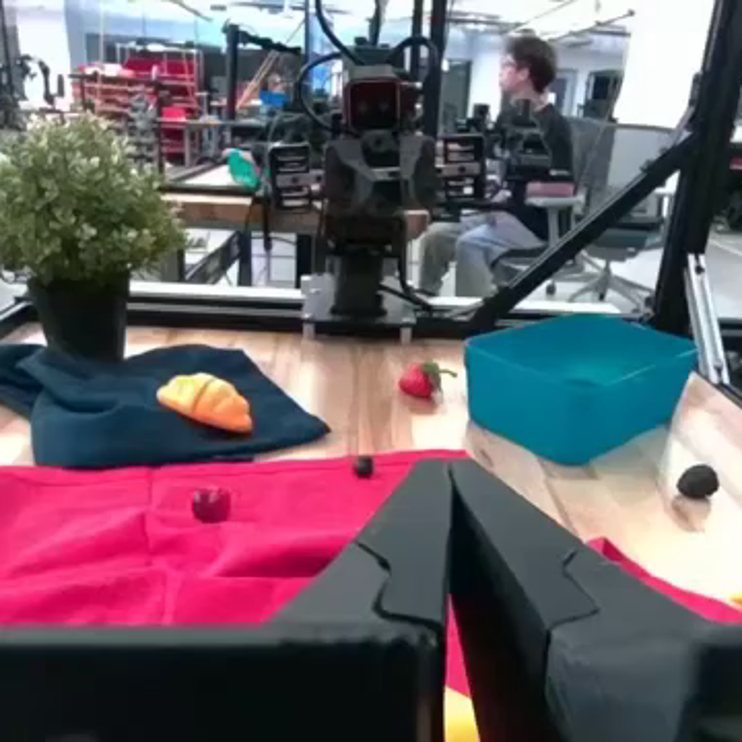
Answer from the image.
Query: Of the two upright gridlines in a rule-of-thirds overlay, which one, right or left, is closer to the red cloth near <36, 547>?
Result: Left.
Query: For someone standing behind the camera and looking the same way, is the red cloth near <36, 547> to their right or left?
Result: Left.
